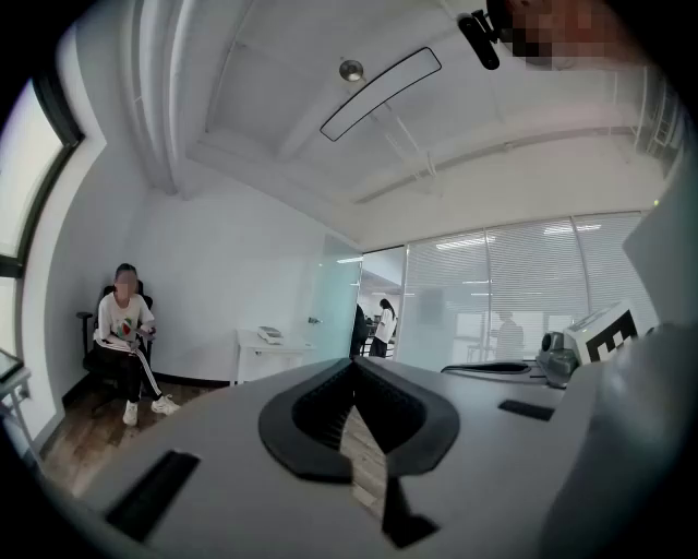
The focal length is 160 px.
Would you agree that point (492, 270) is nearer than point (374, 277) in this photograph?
Yes

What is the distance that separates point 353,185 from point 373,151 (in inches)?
32.96

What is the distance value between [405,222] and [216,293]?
2.807 metres

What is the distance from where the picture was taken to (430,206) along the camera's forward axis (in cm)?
225.8

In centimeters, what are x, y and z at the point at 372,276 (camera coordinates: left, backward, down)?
(-53.8, -395.3, -4.7)

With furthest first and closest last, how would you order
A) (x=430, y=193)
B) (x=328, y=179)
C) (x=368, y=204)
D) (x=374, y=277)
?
(x=374, y=277) → (x=368, y=204) → (x=328, y=179) → (x=430, y=193)

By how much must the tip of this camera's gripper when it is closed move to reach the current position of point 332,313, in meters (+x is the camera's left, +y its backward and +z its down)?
(0.295, -2.448, 0.504)

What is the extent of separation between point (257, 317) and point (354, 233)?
2311mm

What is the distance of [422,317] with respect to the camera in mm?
2023

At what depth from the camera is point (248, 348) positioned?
130.3 centimetres

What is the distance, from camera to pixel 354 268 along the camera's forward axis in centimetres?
294.7

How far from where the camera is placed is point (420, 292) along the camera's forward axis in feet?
6.967

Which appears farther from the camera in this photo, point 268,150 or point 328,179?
point 328,179

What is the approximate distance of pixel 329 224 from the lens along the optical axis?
2810mm

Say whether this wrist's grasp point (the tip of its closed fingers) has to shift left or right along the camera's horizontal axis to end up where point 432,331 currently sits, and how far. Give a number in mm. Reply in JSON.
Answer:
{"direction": "right", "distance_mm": 1018}

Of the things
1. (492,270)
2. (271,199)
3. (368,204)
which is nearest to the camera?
(492,270)

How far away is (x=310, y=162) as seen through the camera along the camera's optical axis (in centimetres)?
241.3

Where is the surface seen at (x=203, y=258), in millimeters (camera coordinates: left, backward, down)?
(1616, -1454, -226)

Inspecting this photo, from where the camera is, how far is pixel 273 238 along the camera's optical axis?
2035mm

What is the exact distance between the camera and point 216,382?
141.6 cm

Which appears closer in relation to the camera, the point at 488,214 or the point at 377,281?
the point at 488,214

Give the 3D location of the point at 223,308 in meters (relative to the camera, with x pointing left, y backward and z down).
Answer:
(1.439, -1.580, 0.337)

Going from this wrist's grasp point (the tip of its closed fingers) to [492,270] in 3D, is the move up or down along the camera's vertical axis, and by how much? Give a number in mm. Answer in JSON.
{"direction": "up", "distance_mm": 150}

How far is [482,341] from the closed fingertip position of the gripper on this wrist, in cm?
206.2

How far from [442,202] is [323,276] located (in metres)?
2.119

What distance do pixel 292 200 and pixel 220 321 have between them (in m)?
1.957

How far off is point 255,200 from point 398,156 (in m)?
2.141
